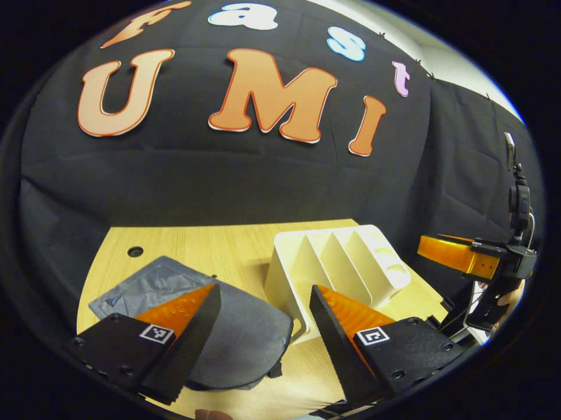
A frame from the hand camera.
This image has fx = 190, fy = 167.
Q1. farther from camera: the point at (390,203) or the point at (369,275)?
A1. That's the point at (390,203).

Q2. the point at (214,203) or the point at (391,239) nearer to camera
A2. It's the point at (214,203).

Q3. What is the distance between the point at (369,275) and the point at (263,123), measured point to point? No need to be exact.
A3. It's about 563 millimetres.

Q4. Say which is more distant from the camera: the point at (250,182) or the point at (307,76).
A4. The point at (250,182) is deeper.

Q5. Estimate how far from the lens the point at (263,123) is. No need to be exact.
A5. Maybe 488 millimetres.

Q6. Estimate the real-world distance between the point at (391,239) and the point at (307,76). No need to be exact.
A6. Around 1261 millimetres.

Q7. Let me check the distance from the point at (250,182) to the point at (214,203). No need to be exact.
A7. Just about 148 millimetres.

